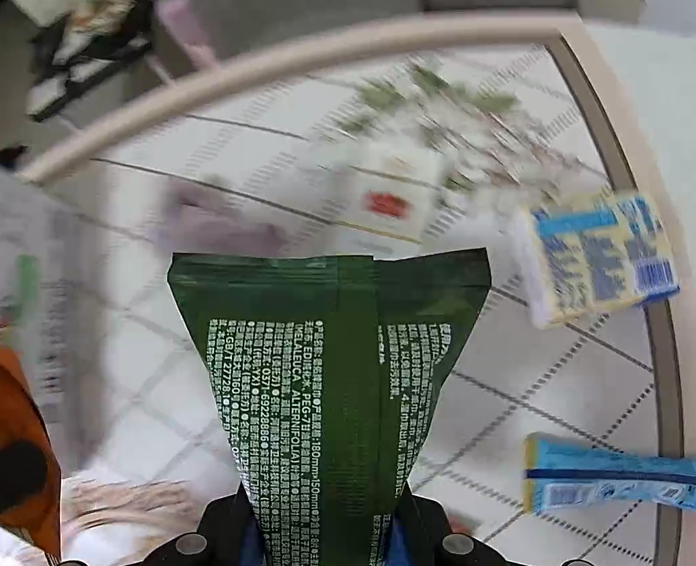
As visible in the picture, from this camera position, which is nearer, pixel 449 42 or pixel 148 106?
pixel 449 42

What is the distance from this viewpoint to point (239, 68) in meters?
0.294

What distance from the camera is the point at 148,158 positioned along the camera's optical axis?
290 mm

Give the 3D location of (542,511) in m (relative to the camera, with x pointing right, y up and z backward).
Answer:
(0.110, -0.119, -0.183)

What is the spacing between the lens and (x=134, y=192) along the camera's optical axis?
285 mm

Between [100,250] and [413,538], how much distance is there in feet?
0.985

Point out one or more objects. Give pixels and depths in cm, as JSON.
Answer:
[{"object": "green packet", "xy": [326, 400], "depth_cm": 8.4}]

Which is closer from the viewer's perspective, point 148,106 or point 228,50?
point 148,106

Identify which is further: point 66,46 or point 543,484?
point 66,46

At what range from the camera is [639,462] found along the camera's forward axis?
16.6 centimetres

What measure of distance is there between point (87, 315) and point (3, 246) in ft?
0.287

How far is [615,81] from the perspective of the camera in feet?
0.775

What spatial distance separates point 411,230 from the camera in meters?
0.236

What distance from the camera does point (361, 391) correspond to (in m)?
0.085

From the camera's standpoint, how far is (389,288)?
3.86 inches

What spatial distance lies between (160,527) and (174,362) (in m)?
0.114

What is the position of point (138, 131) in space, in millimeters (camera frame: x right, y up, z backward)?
(-169, 134, -300)

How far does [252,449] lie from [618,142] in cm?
28.4
